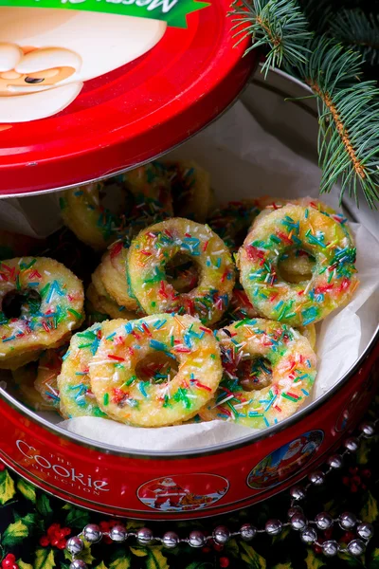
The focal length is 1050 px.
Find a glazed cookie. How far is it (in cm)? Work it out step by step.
Position in the image: (155, 394)
Endpoints: (93, 390), (218, 351)
Size in pixels = sqrt((218 - 93)^2 + (390 - 351)^2) = 131 px
Physical size: about 6.1 cm
Depth = focal length * physical size / size in pixels = 1050 * 6.1 / 131 = 48.9 cm
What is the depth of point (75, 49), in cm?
50.7
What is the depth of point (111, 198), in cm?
61.5
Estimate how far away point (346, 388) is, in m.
0.49
